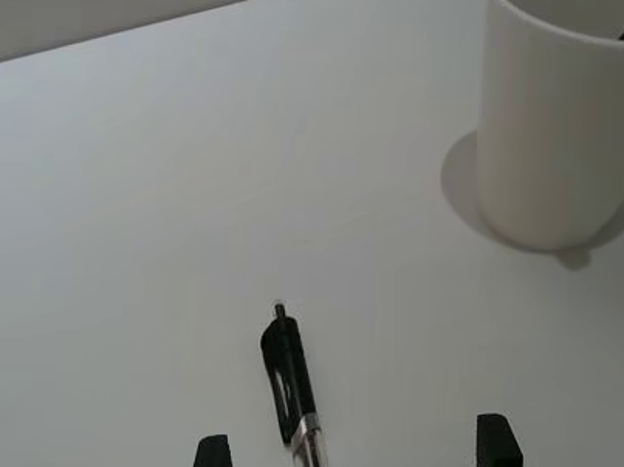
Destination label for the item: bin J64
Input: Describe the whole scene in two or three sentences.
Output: A black pen with a clear and silver section lies on a plain white surface, between two dark gripper fingertips at the bottom edge. A white cup-like container stands at the upper right, casting a soft shadow on the surface.
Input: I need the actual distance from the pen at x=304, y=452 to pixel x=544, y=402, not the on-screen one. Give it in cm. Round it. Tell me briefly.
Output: Estimated: 10 centimetres.
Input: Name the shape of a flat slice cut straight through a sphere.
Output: A circle
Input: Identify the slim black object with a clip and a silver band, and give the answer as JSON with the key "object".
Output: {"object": "pen"}
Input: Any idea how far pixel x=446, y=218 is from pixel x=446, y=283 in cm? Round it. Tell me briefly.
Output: It's about 4 centimetres.
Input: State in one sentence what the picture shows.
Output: The picture shows a pen lying on a white surface near a white cylindrical container, seen from just above a gripper's dark fingertips.
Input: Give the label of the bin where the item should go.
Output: J64
